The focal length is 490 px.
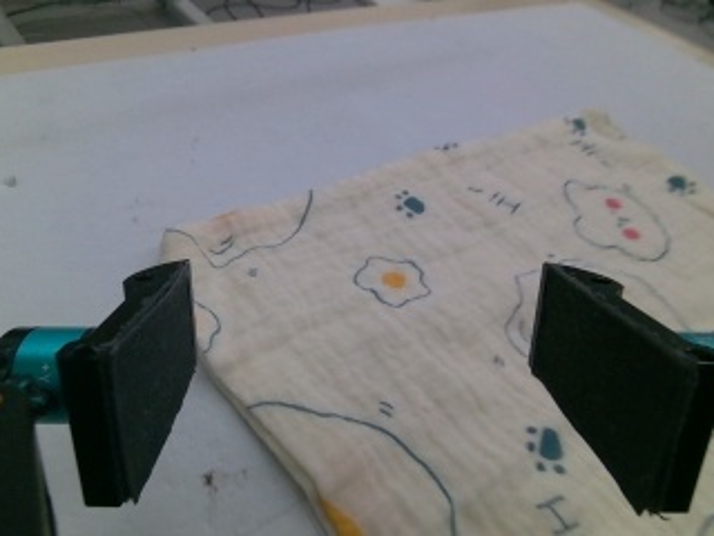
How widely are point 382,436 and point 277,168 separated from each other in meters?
0.137

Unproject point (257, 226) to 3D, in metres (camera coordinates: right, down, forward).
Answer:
(-0.043, -0.018, 0.205)

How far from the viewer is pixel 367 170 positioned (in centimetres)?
24.6

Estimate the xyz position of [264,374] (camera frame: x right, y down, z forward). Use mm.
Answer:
(-31, 36, 161)

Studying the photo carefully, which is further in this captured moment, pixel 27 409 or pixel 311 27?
pixel 311 27

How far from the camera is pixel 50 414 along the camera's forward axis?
2.66 inches

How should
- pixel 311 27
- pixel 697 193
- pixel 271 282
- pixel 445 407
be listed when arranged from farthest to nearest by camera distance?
pixel 311 27 > pixel 697 193 > pixel 271 282 > pixel 445 407

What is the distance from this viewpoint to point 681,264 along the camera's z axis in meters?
0.243

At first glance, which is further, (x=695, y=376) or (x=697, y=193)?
(x=697, y=193)

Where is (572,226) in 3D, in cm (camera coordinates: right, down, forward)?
(10.5, -2.0, 24.6)

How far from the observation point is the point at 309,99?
28.2cm

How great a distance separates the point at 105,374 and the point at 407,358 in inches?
4.97

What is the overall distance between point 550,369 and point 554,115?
0.269m

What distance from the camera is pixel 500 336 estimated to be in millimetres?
191

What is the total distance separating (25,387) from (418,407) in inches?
4.83

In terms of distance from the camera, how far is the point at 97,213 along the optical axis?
0.193 m

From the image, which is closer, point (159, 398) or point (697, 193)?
point (159, 398)

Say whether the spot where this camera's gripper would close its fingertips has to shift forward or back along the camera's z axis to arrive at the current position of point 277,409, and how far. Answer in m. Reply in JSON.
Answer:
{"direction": "forward", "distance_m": 0.040}

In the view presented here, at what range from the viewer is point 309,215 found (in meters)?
0.216

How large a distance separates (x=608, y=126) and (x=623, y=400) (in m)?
0.296

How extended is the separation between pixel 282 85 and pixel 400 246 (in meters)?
0.139

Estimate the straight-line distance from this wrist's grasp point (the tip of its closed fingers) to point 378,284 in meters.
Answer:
0.084

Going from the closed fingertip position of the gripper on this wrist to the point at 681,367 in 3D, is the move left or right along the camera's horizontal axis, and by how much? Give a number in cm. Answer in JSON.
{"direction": "right", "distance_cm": 4.2}

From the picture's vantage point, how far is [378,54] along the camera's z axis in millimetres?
335

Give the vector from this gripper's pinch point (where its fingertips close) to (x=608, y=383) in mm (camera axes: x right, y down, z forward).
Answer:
(40, 11, -33)

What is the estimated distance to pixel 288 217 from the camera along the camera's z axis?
0.698ft

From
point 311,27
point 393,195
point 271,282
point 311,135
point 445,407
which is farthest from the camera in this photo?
point 311,27
